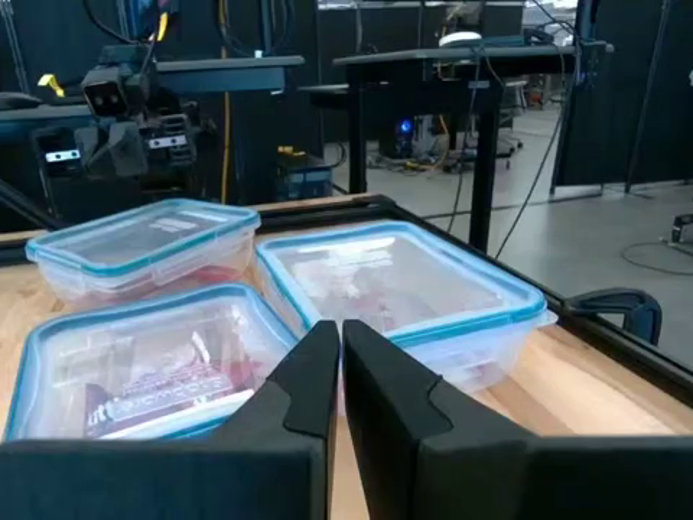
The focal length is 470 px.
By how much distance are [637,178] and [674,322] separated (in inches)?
85.77

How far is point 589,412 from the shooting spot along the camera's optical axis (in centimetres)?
35.3

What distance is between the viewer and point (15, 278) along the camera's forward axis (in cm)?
59.1

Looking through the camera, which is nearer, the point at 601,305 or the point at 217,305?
the point at 217,305

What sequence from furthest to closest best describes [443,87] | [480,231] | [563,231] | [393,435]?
[563,231] → [480,231] → [443,87] → [393,435]

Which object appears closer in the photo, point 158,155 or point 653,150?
point 158,155

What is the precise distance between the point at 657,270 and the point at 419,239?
8.302 feet

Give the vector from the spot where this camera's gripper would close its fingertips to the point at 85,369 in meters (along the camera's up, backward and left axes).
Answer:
(-0.056, -0.194, 0.177)

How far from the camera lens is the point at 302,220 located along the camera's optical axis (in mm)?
820

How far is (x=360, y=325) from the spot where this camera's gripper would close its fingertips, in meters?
0.01

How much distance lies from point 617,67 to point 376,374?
13.408 ft

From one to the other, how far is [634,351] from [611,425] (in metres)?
0.10

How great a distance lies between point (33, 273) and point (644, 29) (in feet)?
13.17

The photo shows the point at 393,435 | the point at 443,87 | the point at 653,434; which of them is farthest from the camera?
the point at 443,87

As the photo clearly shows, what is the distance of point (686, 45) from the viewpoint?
11.414 ft

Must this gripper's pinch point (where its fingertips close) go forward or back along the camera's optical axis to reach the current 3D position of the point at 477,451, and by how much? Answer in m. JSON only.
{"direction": "back", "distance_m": 0.063}

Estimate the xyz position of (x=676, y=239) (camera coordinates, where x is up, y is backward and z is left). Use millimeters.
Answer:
(121, -2940, -1909)

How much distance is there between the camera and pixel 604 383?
385mm

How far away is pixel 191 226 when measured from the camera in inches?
21.27

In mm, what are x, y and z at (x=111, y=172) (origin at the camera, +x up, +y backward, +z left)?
(96, -490, 258)

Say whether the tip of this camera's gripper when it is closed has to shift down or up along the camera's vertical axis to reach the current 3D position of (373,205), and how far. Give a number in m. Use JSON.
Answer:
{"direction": "up", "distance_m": 0.121}

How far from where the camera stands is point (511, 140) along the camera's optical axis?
4500 millimetres

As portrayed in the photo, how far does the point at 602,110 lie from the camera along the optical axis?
140.29 inches

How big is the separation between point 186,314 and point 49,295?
0.30 m

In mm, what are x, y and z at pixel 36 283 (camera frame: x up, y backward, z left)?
(-31, -576, 408)

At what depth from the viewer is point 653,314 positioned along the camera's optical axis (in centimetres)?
47.0

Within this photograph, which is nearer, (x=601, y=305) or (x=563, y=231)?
(x=601, y=305)
